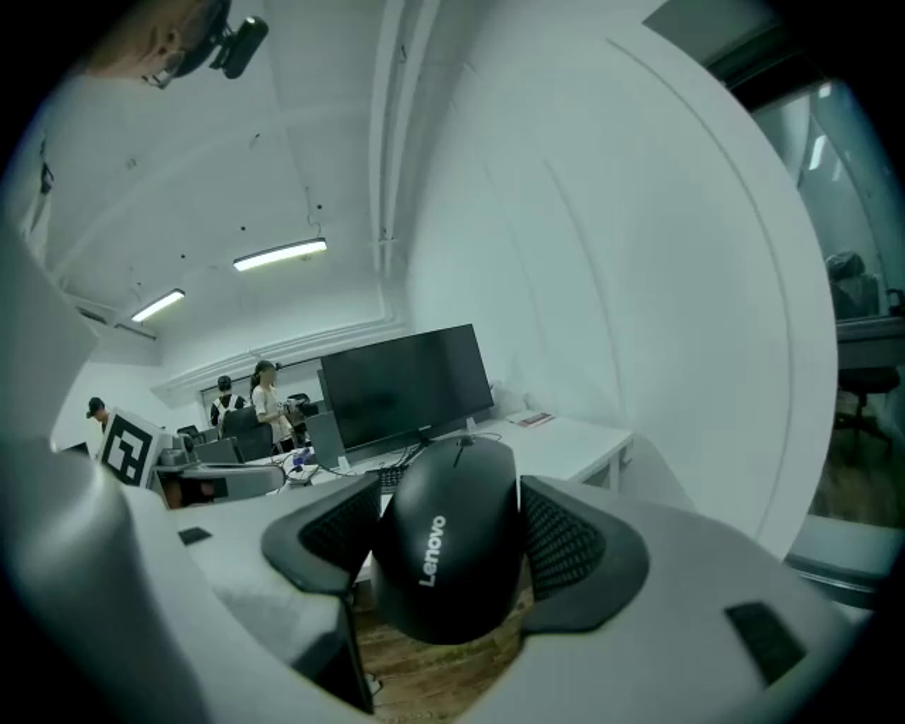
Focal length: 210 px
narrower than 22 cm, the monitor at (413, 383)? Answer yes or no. No.
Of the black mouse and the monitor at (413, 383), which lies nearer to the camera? black mouse
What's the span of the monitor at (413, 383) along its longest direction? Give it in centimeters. 58.9
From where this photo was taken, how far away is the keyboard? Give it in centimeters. 61.9
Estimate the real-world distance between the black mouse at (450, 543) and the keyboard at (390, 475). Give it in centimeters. 64.2
